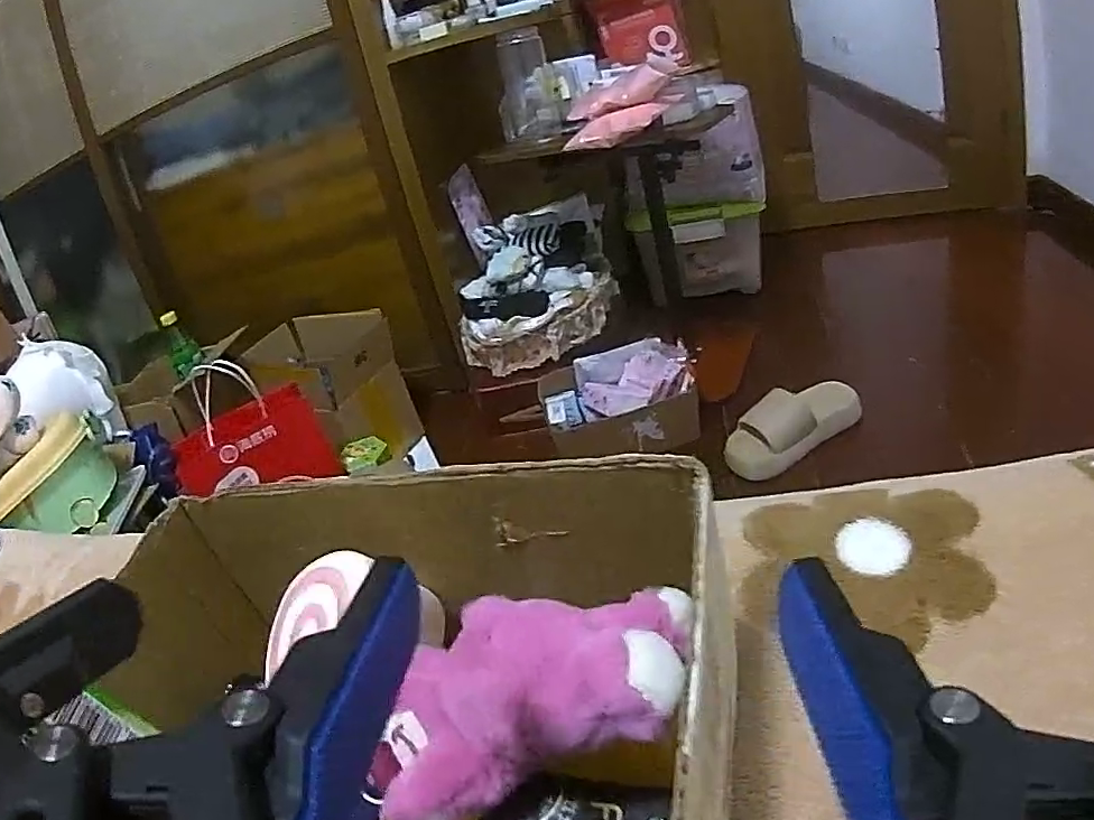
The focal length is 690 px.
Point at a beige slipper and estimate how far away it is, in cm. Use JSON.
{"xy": [794, 428], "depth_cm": 100.7}
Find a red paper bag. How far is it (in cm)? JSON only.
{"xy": [256, 445], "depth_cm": 91.4}
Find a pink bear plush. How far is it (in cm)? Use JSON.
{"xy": [525, 691], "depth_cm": 15.4}
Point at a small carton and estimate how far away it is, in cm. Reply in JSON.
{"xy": [626, 400], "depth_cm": 109.3}
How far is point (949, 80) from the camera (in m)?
1.552
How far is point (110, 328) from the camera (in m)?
1.531
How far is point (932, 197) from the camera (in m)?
1.742
